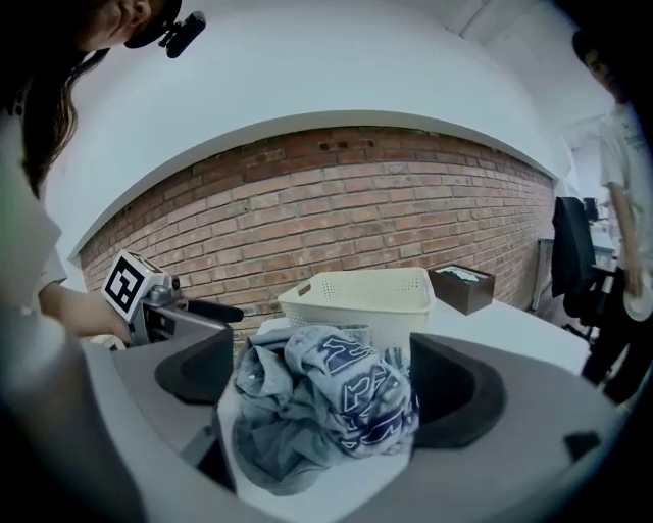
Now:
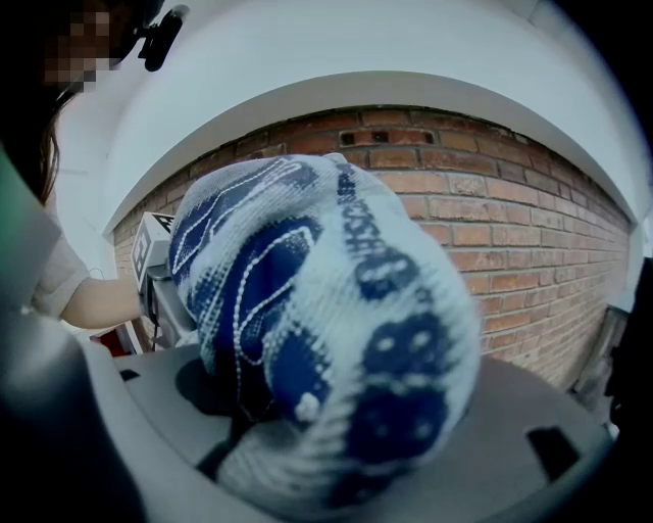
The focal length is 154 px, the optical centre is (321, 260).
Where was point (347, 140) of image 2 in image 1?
[323, 148]
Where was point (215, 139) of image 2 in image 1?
[230, 143]
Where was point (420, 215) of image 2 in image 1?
[369, 187]
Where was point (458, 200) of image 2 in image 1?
[390, 177]
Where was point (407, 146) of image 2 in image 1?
[358, 150]
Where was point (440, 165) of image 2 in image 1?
[378, 159]
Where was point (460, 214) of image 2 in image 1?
[392, 184]
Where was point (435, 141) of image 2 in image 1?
[374, 145]
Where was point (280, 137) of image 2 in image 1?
[277, 143]
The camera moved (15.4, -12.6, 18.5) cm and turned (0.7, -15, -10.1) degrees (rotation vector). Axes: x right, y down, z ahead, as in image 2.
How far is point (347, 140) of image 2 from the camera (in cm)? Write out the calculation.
In image 1: (323, 148)
Lens distortion: too large to triangulate
Depth ≈ 29.8 cm
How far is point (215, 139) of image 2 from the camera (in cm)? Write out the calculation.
In image 1: (230, 143)
Lens distortion: too large to triangulate
Depth ≈ 29.3 cm
